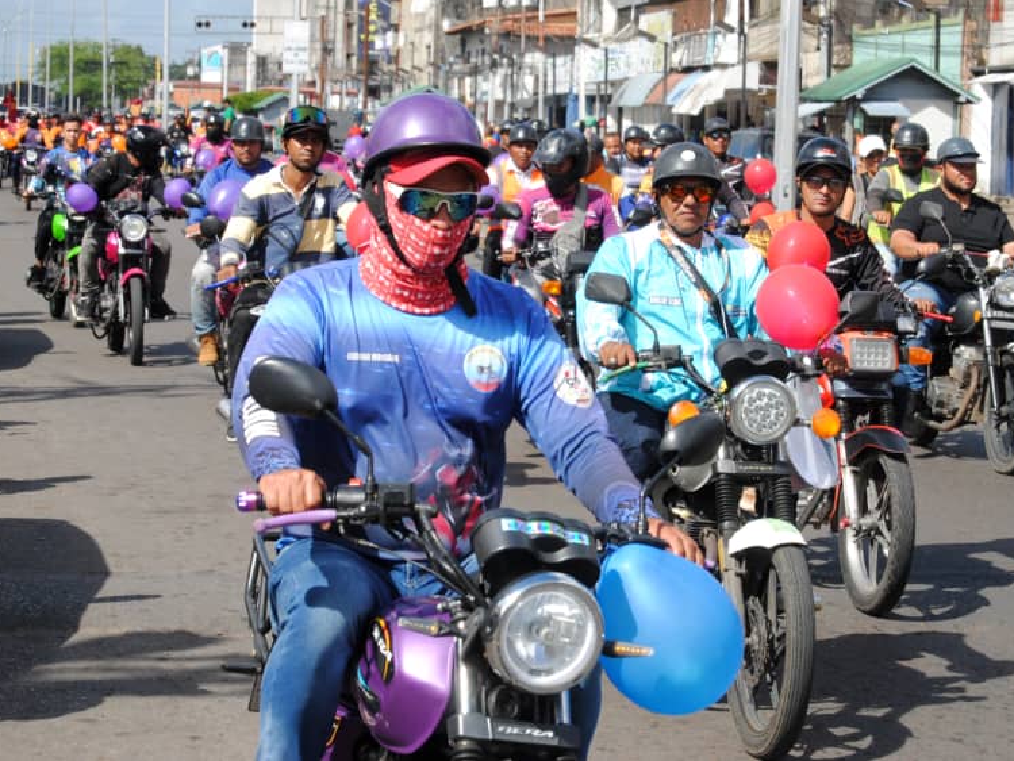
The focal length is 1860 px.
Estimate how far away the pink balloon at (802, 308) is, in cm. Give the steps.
Endpoints: (798, 264), (798, 352)
Actual size ≈ 30.1 cm
Apparent size = 352 − 264 = 88 px
Distance from the camera = focal length × actual size / apparent size = 1860 × 30.1 / 88 = 636.2 cm
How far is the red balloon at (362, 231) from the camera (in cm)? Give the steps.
Endpoints: (366, 204), (352, 250)
Actual size ≈ 21.6 cm
Apparent size = √((366 − 352)² + (250 − 204)²) = 48 px
Distance from the camera = focal length × actual size / apparent size = 1860 × 21.6 / 48 = 837.0 cm
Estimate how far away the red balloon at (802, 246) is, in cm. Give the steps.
Endpoints: (767, 248), (830, 248)
Actual size ≈ 26.0 cm
Apparent size = 830 − 767 = 63 px
Distance from the camera = focal length × actual size / apparent size = 1860 × 26.0 / 63 = 767.6 cm
